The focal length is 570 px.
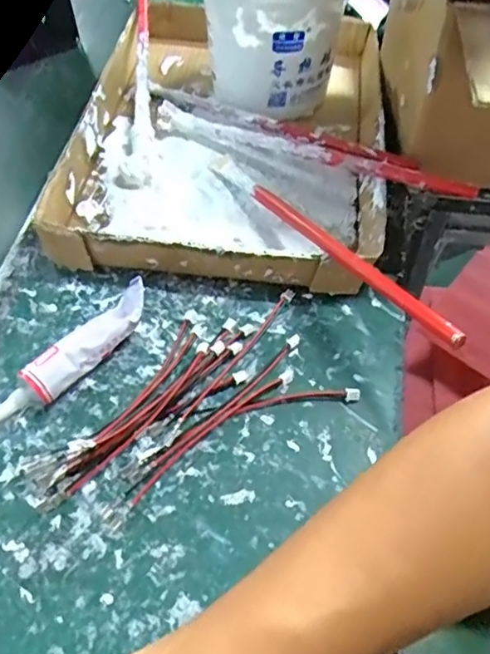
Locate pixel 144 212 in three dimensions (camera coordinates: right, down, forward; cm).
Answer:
(-7.6, -8.7, 43.6)

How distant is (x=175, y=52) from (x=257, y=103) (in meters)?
0.131

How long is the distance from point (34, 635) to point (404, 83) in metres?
0.438

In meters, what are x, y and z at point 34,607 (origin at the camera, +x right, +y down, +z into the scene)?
(-0.105, 0.140, 0.286)

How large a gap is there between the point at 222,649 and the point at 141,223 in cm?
30.8

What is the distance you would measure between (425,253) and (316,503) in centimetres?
28.9

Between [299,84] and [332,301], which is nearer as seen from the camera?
[332,301]

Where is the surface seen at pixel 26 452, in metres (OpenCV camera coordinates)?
(-0.126, 0.072, 0.332)

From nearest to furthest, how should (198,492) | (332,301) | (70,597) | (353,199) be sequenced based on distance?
(70,597), (198,492), (332,301), (353,199)

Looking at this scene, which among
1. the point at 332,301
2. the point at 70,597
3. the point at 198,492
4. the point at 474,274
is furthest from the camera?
the point at 474,274

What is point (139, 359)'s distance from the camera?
36.8cm

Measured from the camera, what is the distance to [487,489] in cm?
20.7

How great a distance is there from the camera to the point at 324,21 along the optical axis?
445 millimetres

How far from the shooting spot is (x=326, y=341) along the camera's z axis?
0.373 metres

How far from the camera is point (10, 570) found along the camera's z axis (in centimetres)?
29.6

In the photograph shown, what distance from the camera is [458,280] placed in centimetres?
94.1

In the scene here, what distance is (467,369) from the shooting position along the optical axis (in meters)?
0.889

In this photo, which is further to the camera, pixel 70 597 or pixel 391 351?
pixel 391 351

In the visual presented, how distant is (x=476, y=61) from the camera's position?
31.9 cm

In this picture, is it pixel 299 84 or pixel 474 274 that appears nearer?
pixel 299 84

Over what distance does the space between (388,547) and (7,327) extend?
28.7 centimetres

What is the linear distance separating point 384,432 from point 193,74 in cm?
39.3

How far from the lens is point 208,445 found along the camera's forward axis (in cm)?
33.3
